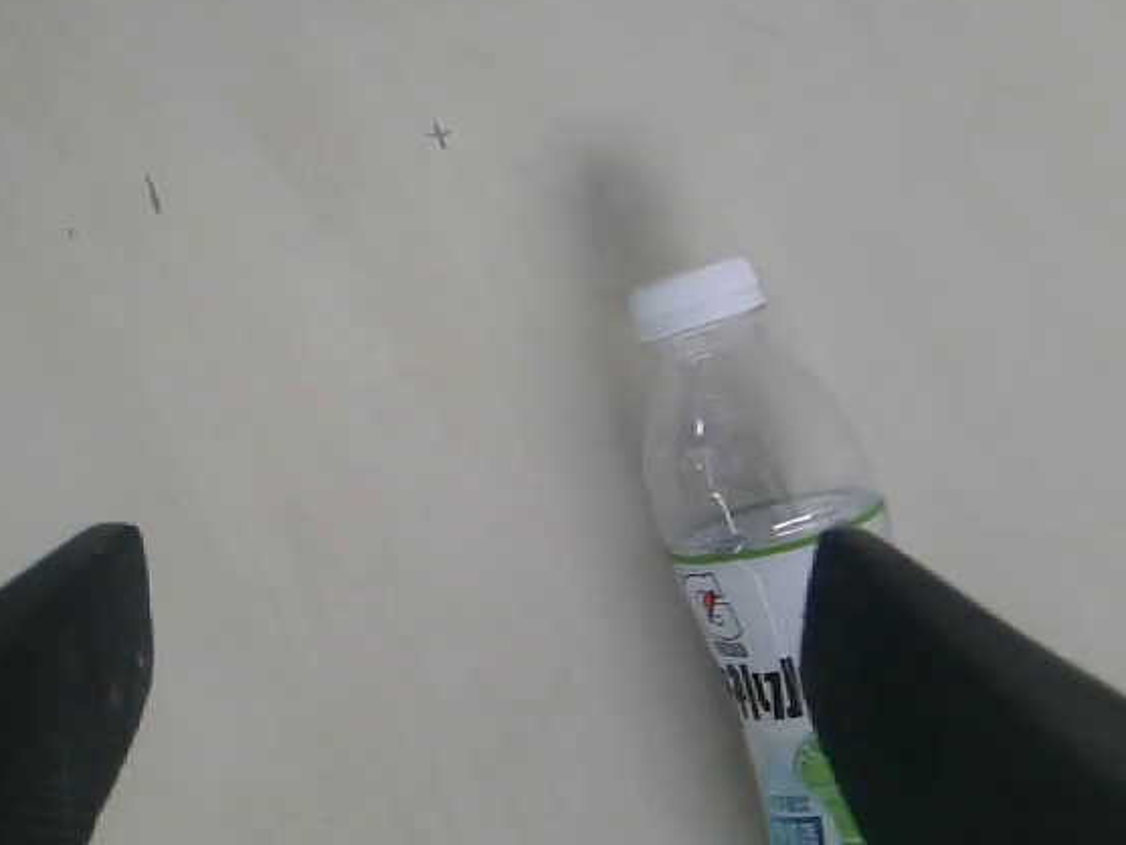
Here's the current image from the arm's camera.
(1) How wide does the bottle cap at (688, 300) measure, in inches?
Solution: That'd be about 0.6 inches.
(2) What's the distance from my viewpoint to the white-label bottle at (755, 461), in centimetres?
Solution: I'd say 30.2 centimetres.
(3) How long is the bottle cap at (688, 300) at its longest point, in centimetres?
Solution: close to 4.1 centimetres
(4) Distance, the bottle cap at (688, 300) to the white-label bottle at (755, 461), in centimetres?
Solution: Around 5.3 centimetres, point to point.
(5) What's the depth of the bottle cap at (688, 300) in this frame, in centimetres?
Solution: The camera is 30.8 centimetres from the bottle cap at (688, 300).
